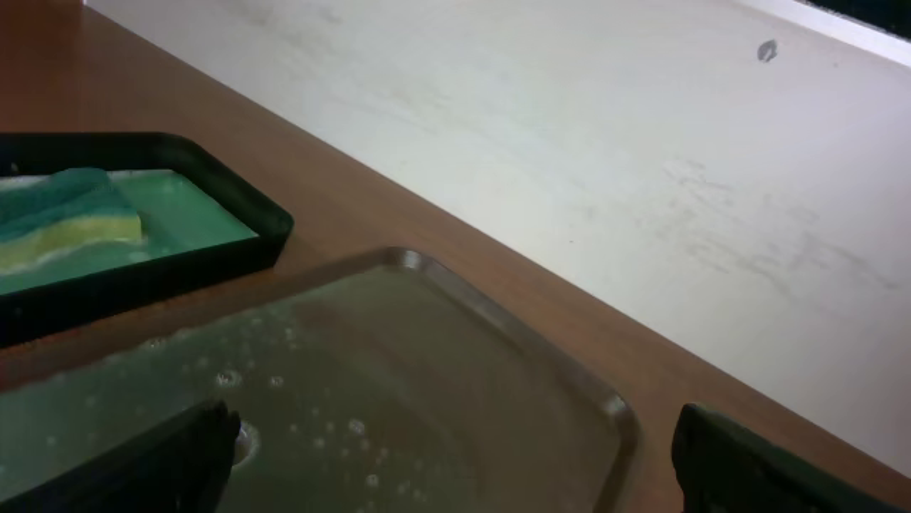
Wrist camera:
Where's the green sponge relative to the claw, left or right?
Left
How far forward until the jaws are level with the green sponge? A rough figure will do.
Approx. 24cm
